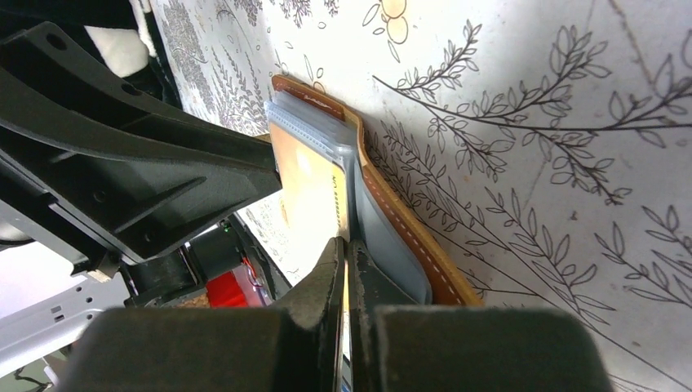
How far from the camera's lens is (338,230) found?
14.6cm

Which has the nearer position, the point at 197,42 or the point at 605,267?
the point at 605,267

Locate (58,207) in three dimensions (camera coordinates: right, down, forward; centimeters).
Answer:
(-12.3, 0.3, 14.8)

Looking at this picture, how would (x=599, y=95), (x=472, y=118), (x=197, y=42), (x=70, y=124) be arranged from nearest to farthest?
1. (x=599, y=95)
2. (x=472, y=118)
3. (x=70, y=124)
4. (x=197, y=42)

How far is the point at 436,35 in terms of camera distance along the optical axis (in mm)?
89

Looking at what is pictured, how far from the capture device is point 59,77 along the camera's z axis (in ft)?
0.503

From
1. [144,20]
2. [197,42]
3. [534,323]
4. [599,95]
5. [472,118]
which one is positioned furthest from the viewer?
[144,20]

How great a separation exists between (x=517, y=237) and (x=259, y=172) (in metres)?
0.116

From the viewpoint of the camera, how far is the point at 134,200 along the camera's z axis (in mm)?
167

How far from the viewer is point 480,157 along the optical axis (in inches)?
3.67

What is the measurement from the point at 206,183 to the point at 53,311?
0.345 meters

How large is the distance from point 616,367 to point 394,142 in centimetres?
8.6

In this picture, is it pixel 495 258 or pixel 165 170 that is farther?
pixel 165 170

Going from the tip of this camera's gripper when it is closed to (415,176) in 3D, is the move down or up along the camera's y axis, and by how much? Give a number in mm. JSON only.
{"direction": "up", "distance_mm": 26}

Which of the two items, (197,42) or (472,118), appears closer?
(472,118)

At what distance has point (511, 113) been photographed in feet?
0.264

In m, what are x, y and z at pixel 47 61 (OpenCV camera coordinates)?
(-0.129, -0.059, 0.149)

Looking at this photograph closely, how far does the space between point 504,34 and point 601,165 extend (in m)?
0.033

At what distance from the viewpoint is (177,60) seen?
0.389 meters

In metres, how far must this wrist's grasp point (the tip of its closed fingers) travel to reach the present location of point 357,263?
0.041

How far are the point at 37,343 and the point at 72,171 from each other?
1.088 ft

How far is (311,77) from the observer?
0.152 m

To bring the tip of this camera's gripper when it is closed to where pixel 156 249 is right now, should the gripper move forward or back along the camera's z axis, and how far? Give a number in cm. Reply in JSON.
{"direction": "forward", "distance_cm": 2.7}

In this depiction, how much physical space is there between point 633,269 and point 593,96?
0.036 m

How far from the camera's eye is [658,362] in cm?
7.6

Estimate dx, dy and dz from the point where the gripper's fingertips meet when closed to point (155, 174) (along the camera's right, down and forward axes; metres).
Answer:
(-0.087, -0.030, 0.010)

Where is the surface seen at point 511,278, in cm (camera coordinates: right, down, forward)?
(4.7, 2.3, 10.2)
